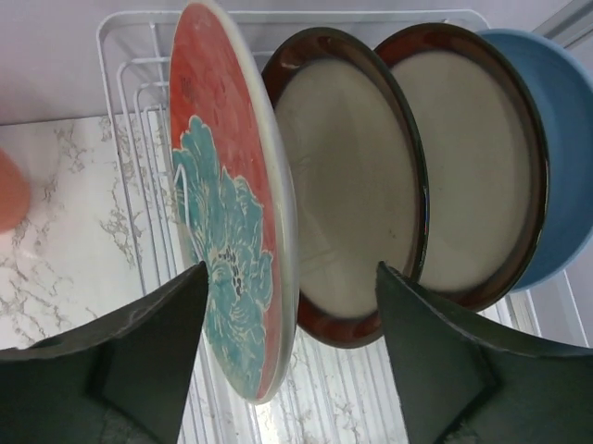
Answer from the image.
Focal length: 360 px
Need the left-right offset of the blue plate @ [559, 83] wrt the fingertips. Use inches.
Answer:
6.5 inches to the right.
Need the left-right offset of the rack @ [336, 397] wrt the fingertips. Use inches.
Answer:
1.6 inches to the right.
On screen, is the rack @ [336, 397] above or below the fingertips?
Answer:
Below.
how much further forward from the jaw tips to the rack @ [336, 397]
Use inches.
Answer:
0.5 inches.
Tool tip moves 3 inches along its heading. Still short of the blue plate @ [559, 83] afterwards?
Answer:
Yes.
